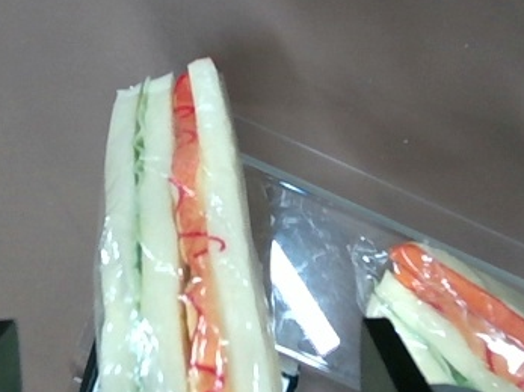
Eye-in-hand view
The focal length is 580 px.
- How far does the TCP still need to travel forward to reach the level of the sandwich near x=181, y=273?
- 38 mm
